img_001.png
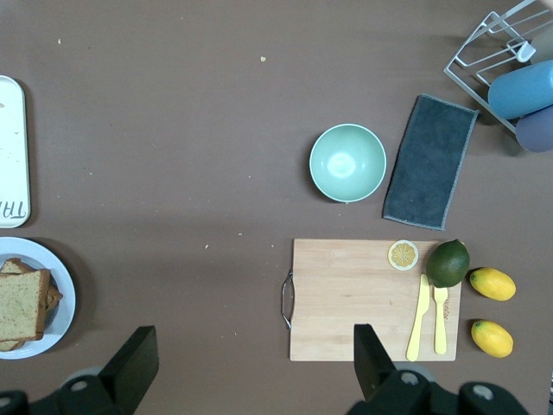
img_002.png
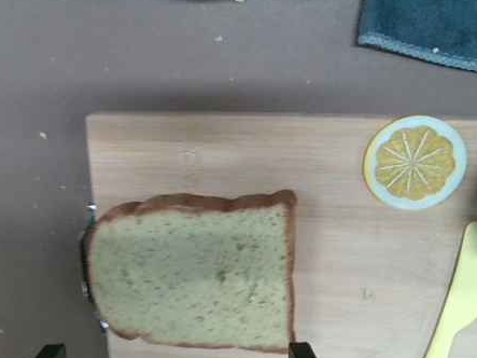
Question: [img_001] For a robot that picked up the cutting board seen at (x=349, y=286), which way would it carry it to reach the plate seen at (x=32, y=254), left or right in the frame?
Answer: left

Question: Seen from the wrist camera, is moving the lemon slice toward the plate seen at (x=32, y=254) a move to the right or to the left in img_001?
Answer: left

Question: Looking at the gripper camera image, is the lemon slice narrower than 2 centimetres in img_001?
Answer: Nope

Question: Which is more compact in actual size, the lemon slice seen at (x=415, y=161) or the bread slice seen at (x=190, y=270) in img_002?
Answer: lemon slice

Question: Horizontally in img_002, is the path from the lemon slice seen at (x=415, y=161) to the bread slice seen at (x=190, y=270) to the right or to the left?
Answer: left

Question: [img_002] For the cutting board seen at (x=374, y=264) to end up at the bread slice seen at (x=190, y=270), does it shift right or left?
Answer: left

